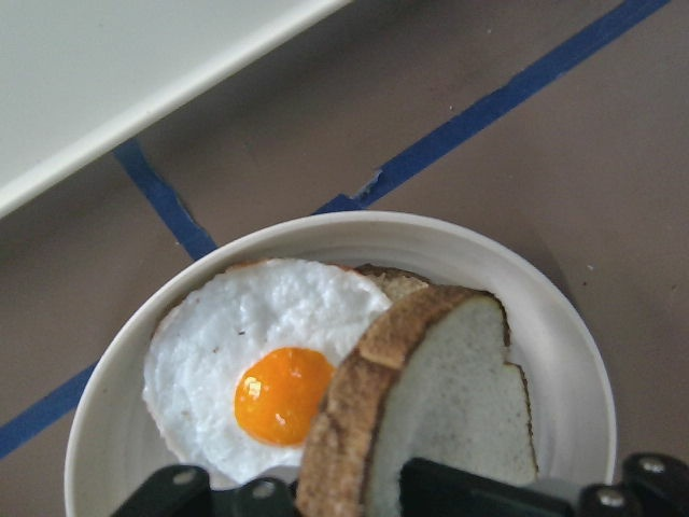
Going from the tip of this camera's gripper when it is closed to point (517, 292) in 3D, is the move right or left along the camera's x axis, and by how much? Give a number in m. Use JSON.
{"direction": "right", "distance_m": 0.048}

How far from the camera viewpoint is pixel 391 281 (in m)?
0.173

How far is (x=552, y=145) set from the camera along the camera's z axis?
19.1 cm

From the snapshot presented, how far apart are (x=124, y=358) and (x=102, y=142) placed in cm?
7.0

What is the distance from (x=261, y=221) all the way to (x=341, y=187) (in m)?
0.032

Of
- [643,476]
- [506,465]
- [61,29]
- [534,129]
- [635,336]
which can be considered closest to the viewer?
[643,476]

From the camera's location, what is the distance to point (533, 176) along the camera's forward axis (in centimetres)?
19.2

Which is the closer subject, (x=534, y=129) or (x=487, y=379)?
(x=487, y=379)

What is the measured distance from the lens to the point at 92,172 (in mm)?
170

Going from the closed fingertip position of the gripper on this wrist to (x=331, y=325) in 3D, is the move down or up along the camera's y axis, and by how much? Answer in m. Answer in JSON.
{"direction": "up", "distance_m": 0.035}

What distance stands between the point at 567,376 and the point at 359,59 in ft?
0.457

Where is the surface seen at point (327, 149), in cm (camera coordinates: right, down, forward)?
(-0.7, -3.9, 17.9)

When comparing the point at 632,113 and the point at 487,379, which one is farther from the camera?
the point at 632,113

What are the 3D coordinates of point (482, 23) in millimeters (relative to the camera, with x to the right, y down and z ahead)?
(49, -84, 179)

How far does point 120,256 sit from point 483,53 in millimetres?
149

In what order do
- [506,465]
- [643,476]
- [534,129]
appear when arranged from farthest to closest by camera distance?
[534,129] → [506,465] → [643,476]

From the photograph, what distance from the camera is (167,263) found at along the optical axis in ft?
0.590

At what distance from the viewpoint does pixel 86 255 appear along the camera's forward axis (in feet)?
0.576

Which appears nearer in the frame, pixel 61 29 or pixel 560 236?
pixel 61 29

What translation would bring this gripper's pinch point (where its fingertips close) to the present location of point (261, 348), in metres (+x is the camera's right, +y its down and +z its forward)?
(-0.040, -0.028, 0.003)

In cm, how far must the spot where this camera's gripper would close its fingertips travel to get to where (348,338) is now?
3.4

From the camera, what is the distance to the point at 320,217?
0.511 ft

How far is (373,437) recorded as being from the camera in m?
0.115

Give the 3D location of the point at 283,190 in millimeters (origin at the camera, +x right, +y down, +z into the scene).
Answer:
(-23, -25, 180)

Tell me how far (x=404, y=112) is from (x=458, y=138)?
0.074 feet

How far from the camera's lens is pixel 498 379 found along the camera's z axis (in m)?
0.169

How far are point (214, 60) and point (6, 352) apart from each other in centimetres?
12.7
